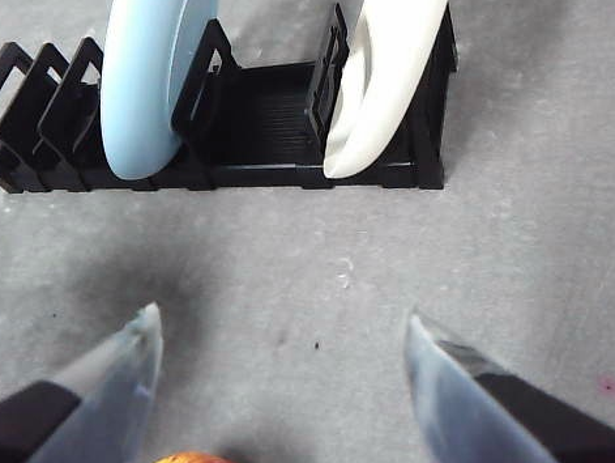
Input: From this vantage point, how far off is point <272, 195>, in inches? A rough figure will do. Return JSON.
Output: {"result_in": 18}
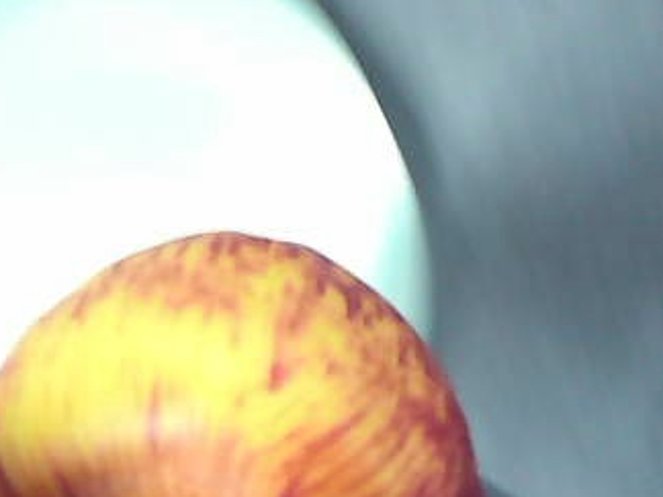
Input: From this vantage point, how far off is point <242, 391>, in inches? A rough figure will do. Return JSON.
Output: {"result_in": 4}
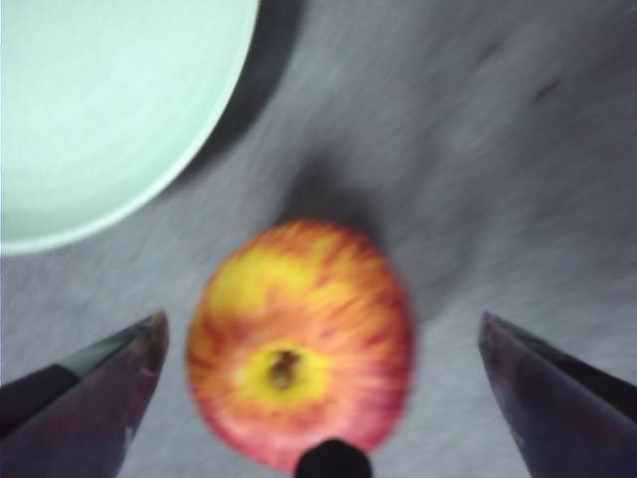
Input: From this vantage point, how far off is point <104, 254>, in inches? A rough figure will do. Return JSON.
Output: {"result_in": 7}
